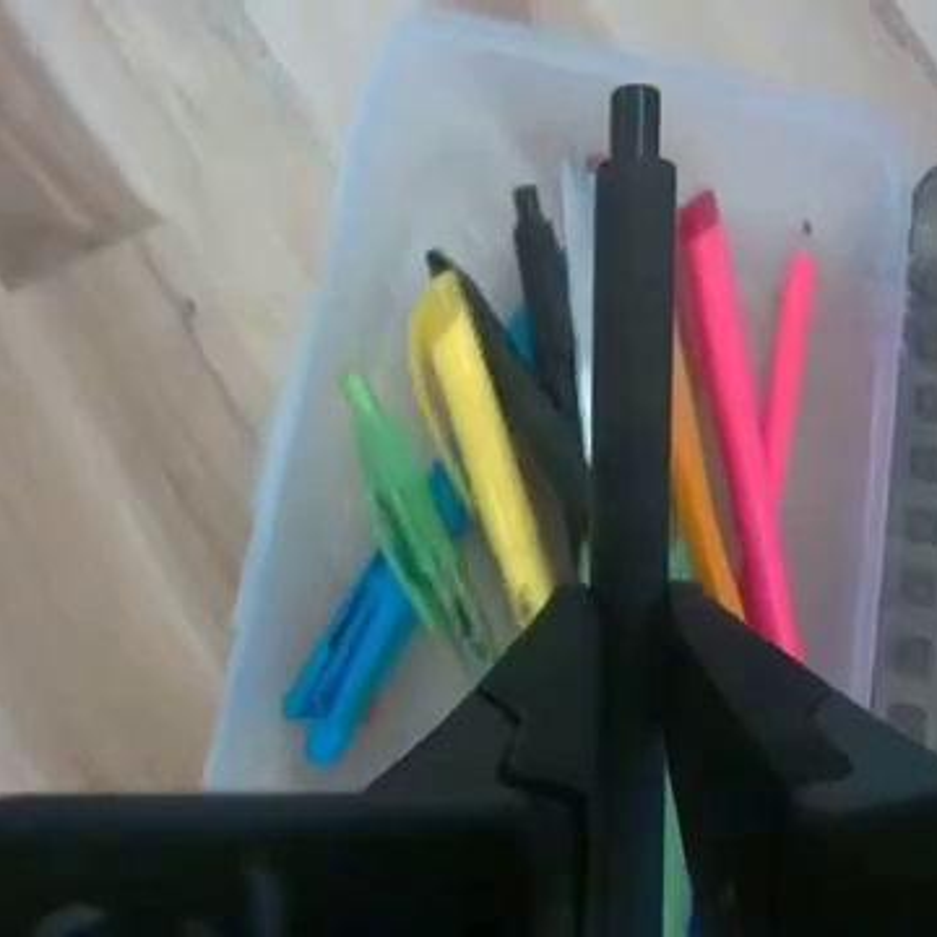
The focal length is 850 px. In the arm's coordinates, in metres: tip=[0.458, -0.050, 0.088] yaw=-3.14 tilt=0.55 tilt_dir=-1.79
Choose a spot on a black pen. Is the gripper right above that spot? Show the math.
Black pen: at (633, 313)
Going straight down, the gripper lands at: (530, 619)
Gap right in the picture: about -0.002 m
Gap up in the picture: about 0.034 m
Picture right, in the arm's axes = (cos(yaw), sin(yaw)) = (cos(-3.14), sin(-3.14)) = (-1.000, -0.002)
Picture up, in the arm's axes = (-sin(yaw), cos(yaw)) = (0.002, -1.000)
Move = gap right * picture right + gap up * picture up = -0.002 * (-1.000, -0.002) + 0.034 * (0.002, -1.000) = (0.002, -0.034) m
Target = tip + move = (0.458, -0.050) + (0.002, -0.034) = (0.460, -0.084) m
Distance to move = sqrt(0.002^2 + (-0.034)^2) = 0.034 m
Lined up (within 0.02 m)? 0.034 >= 0.02, so no
